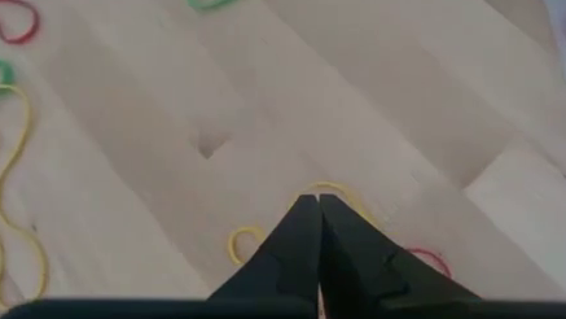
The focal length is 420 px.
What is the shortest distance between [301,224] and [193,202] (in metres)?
0.178

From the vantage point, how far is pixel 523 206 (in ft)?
0.754

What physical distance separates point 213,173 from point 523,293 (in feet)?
0.595

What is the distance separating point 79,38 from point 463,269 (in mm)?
280

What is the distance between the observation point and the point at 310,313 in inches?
1.41

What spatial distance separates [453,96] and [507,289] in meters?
0.108

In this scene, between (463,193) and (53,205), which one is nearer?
(463,193)

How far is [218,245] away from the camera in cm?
24.7

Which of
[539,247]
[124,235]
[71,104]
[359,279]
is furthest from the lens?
[71,104]

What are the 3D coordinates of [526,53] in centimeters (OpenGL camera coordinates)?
(14.0, 6.1, -24.4)

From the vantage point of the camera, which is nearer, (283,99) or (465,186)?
(465,186)

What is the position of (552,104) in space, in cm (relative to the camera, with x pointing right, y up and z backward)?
(15.0, 3.1, -23.7)

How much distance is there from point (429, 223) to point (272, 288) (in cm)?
19.2

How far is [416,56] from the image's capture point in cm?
25.2

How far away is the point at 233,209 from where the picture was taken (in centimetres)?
24.9

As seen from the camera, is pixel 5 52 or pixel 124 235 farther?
pixel 5 52

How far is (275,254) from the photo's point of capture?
72 millimetres

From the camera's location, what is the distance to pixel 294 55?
0.858 feet

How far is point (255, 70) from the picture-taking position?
263mm

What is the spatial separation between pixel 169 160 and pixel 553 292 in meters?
0.224

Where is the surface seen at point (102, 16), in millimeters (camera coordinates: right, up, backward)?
(-123, 98, -283)

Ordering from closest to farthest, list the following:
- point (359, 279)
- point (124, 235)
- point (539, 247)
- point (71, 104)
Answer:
1. point (359, 279)
2. point (539, 247)
3. point (124, 235)
4. point (71, 104)

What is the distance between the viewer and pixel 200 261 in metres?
0.246
